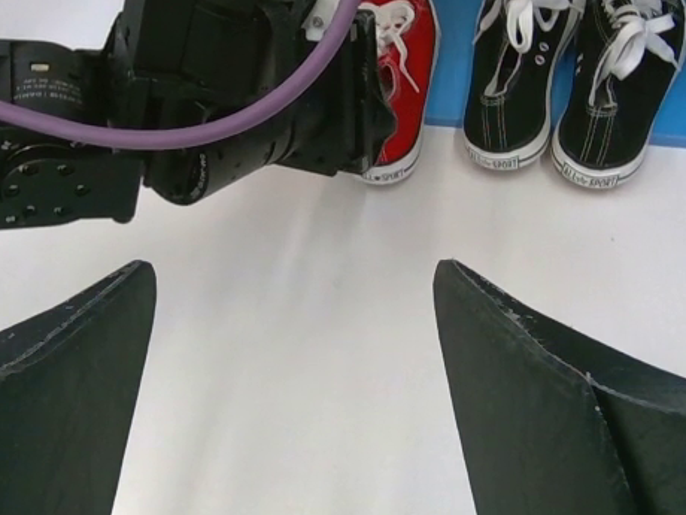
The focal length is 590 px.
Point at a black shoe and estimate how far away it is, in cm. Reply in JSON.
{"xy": [633, 35], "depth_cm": 41.6}
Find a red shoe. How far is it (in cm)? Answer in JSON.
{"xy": [407, 27], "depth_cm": 50.0}
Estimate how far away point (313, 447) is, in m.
0.366
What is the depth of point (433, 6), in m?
0.570
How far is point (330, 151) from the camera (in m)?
0.352
